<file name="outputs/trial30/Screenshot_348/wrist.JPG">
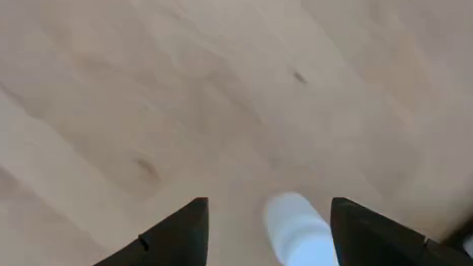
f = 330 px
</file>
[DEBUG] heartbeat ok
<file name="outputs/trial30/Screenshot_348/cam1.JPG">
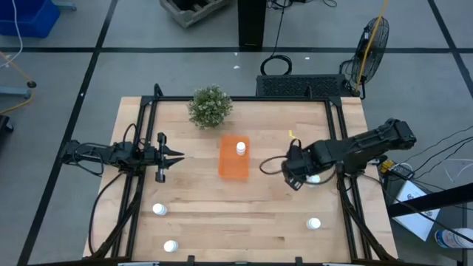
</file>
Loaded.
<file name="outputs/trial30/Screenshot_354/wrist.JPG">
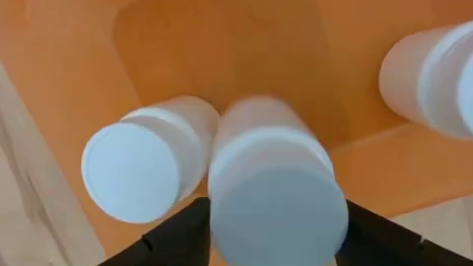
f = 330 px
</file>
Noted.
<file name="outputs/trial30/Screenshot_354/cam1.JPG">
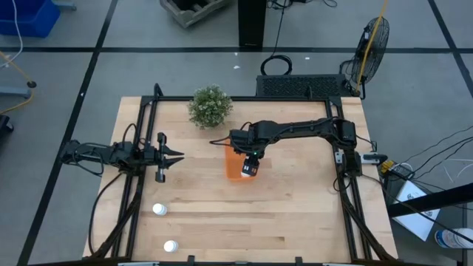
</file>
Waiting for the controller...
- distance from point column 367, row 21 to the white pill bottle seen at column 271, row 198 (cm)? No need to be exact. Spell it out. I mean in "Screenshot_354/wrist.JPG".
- Eleven centimetres
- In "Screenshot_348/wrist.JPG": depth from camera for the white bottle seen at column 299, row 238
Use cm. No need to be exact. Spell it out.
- Nineteen centimetres
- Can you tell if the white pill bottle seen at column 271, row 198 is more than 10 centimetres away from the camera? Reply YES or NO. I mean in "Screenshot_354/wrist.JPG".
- NO
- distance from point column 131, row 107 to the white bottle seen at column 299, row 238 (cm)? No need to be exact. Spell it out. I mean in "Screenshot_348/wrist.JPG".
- Fifteen centimetres
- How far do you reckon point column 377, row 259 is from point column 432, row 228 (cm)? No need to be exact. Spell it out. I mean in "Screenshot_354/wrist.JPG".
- Twelve centimetres
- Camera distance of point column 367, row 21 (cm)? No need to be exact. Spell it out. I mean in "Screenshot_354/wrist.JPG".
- Fifteen centimetres
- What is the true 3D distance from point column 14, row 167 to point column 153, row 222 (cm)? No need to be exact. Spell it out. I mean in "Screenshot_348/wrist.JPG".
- Eleven centimetres
